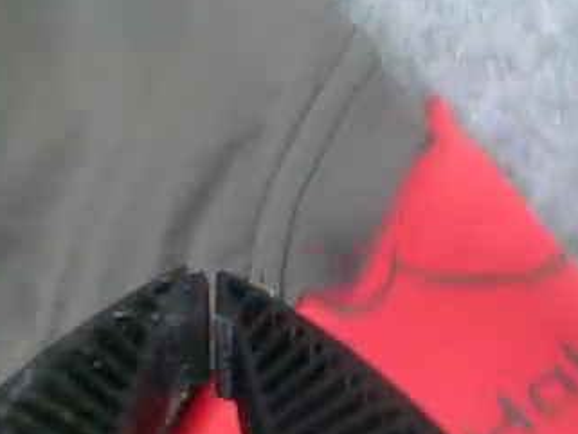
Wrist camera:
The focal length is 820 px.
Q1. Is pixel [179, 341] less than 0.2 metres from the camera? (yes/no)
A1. Yes.

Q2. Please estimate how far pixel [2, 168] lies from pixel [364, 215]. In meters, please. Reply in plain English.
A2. Roughly 0.089 metres.

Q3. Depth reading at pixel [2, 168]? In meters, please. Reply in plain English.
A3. Roughly 0.191 metres.

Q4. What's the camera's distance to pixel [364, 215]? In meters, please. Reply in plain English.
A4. About 0.206 metres from the camera.

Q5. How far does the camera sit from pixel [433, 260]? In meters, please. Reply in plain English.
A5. Somewhere near 0.207 metres.

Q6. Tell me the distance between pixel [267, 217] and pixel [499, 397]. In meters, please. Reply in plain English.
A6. Just about 0.076 metres.

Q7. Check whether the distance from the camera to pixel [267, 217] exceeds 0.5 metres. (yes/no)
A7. No.

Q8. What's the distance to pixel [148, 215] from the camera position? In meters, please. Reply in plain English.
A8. That's 0.203 metres.

